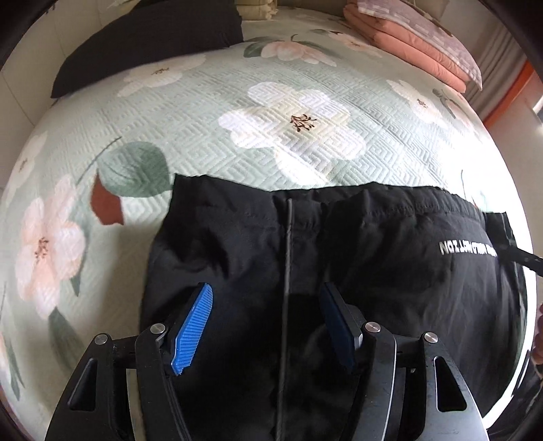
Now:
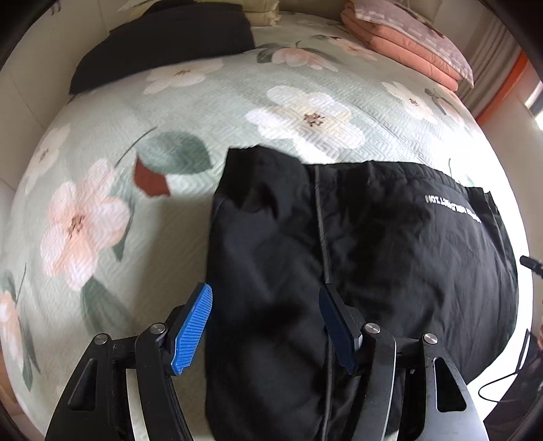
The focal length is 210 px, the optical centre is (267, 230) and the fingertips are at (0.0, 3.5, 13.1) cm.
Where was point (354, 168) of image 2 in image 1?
[345, 201]
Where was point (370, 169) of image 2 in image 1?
[366, 202]
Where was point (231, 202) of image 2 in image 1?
[171, 253]
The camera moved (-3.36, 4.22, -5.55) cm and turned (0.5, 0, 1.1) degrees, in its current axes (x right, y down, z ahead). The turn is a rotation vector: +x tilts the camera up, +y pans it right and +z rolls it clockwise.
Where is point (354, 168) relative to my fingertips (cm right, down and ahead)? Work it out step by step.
In image 1: (345, 201)
Lens distortion: too large to triangulate
Depth ≈ 19.5 cm
Right of the camera ≈ 9.0 cm
Down from the camera ≈ -6.4 cm
Offset = (right, down, depth) - fingertips = (9.0, -6.4, 19.5) - (0.0, 3.5, 13.1) = (9.0, -9.9, 6.4) cm
Between the fingers? no
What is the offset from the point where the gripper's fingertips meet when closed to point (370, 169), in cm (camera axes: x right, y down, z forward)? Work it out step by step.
In image 1: (366, 202)
Lens distortion: too large to triangulate
Depth ≈ 18.6 cm
Right of the camera ≈ 10.3 cm
Down from the camera ≈ -6.2 cm
Offset = (right, down, depth) - fingertips = (10.3, -6.2, 18.6) - (0.0, 3.5, 13.1) = (10.3, -9.7, 5.5) cm
Between the fingers? no
